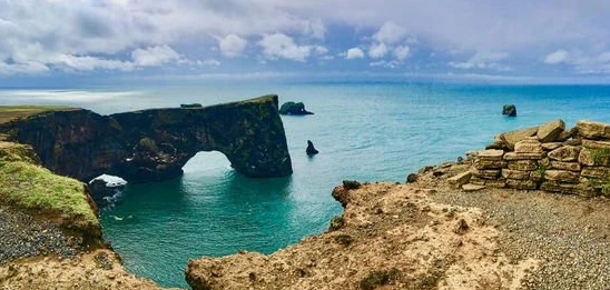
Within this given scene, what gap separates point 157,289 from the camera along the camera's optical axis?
17.5 m

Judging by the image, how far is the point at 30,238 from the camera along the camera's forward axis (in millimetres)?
20124

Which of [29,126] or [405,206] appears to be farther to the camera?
[29,126]

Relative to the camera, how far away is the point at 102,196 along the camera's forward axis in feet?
237

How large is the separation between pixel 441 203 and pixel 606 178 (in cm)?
937

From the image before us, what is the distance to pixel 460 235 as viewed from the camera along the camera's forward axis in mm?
20668

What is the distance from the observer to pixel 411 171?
254 feet

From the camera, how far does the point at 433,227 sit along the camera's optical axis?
2173 centimetres

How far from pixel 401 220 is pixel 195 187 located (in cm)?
6139

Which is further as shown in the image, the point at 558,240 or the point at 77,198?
the point at 77,198

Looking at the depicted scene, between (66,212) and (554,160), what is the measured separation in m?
29.2

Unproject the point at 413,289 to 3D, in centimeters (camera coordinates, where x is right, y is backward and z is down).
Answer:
(481, -1739, 641)

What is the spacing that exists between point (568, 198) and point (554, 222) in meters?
3.75

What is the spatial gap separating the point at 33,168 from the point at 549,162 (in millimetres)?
34424

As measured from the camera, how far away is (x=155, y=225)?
56.4m

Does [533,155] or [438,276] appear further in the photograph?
[533,155]

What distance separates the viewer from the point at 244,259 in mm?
20899

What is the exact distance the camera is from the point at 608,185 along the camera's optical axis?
22.5 meters

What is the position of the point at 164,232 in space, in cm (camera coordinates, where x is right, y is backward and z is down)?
(-1893, -5319, 1185)

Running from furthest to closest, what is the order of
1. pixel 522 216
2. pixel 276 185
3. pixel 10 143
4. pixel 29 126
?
pixel 276 185 > pixel 29 126 > pixel 10 143 > pixel 522 216

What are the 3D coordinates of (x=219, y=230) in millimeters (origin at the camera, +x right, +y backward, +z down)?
(-11581, -53752, 11682)

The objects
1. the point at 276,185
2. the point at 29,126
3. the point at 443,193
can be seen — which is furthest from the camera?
the point at 276,185

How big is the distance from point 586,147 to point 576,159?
92 cm
